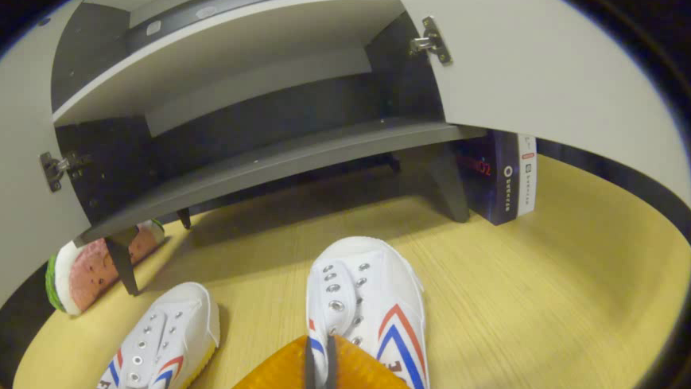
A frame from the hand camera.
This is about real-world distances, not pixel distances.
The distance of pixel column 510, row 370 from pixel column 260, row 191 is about 56.3 centimeters.
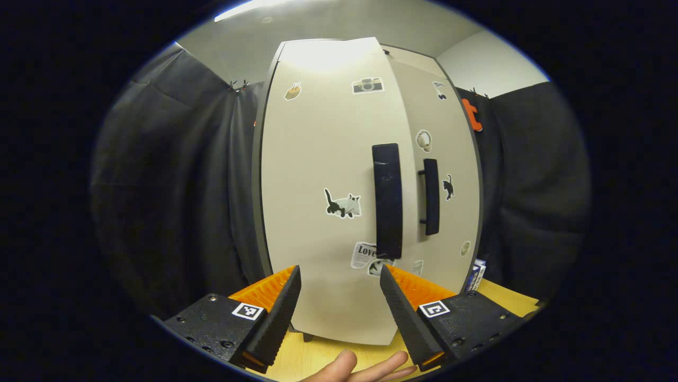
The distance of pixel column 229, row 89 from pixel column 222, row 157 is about 48.8 centimeters.
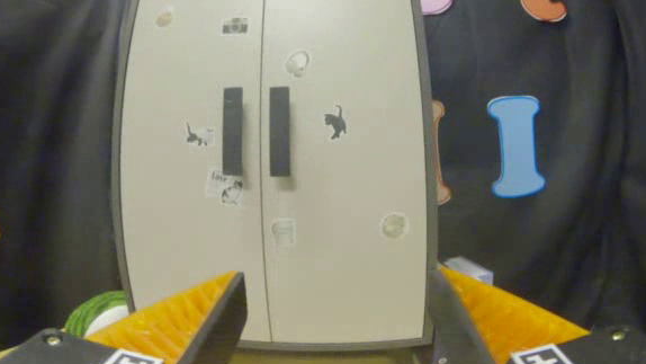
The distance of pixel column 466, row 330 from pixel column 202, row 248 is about 48.9 centimeters.
